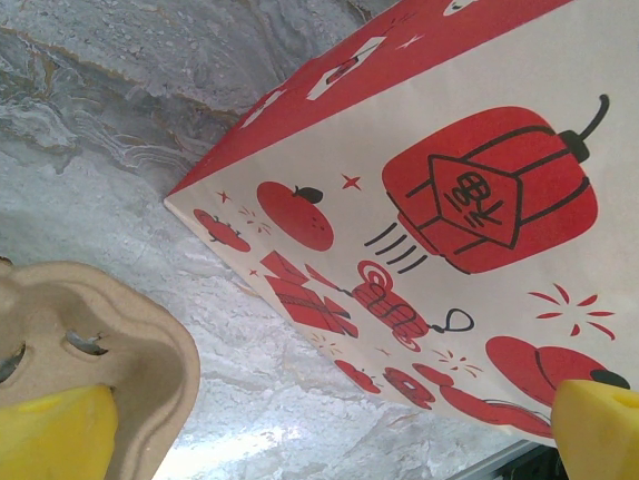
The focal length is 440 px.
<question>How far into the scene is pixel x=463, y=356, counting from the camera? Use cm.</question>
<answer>18.3 cm</answer>
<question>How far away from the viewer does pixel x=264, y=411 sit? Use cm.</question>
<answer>28.6 cm</answer>
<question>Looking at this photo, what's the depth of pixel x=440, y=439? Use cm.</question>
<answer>38.1 cm</answer>
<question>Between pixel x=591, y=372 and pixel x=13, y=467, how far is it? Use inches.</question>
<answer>5.9 in</answer>
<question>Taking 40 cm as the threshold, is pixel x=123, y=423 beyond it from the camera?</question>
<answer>No</answer>
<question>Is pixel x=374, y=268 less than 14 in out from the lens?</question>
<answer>Yes</answer>
